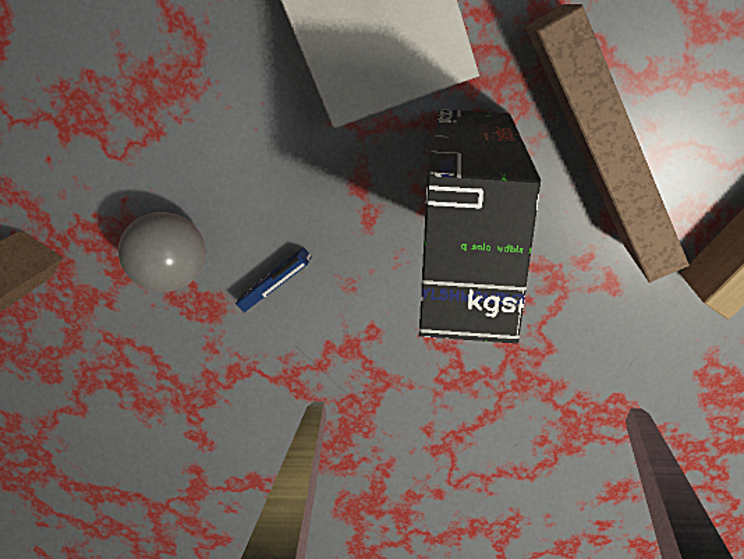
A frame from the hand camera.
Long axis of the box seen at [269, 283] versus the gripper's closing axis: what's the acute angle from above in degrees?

39

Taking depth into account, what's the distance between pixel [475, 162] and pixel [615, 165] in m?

0.086

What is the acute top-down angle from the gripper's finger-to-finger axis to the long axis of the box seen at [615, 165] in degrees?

60

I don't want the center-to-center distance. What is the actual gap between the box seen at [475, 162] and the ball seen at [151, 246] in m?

0.123

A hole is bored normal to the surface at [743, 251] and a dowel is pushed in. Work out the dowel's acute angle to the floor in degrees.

1

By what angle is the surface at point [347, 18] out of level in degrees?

0

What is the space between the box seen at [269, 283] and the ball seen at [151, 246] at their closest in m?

0.026

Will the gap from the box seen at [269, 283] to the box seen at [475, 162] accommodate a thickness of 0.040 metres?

Yes.

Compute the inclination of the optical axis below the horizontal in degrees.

63

